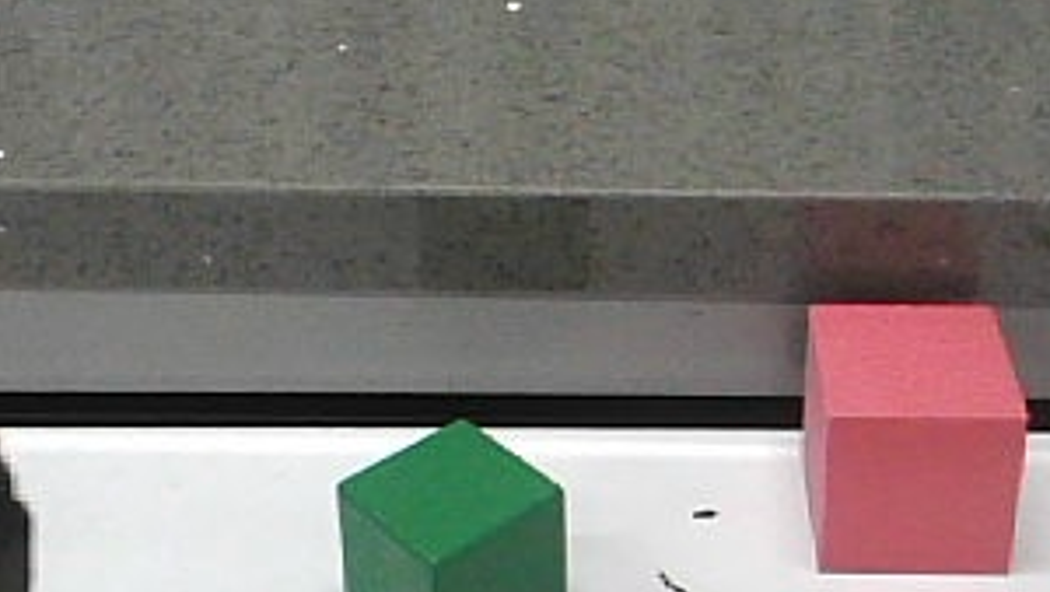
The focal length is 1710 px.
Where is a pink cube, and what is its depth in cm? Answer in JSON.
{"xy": [915, 411], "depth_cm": 50.8}
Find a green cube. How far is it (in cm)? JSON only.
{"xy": [456, 569], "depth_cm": 47.2}
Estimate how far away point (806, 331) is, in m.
0.58
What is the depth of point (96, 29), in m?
0.67
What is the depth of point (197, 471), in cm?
57.8
